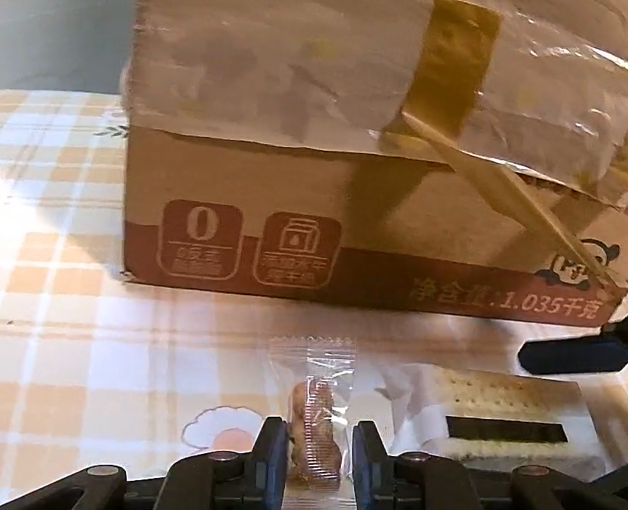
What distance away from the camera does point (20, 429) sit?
0.582ft

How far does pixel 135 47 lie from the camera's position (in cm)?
18.3

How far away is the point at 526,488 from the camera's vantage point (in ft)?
0.274

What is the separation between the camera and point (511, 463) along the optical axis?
0.621ft

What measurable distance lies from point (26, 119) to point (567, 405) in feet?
1.327

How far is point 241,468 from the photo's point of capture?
0.101m

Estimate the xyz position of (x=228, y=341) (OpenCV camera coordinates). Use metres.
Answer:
(-0.038, 0.038, 0.240)

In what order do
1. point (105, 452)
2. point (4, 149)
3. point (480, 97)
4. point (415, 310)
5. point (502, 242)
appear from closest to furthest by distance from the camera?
point (105, 452) < point (480, 97) < point (502, 242) < point (415, 310) < point (4, 149)

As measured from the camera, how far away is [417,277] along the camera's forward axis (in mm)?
267

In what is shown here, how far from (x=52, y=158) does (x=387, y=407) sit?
0.265 metres

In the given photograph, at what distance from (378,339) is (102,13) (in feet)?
3.868

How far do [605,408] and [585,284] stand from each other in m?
0.071

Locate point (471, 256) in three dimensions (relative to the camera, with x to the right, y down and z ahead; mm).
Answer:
(77, 0, 261)

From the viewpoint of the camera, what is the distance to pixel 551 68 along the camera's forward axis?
20.1 cm

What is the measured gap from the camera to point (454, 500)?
8.2 centimetres

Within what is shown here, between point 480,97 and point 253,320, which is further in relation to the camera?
point 253,320

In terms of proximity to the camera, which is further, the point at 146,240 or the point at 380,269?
the point at 380,269
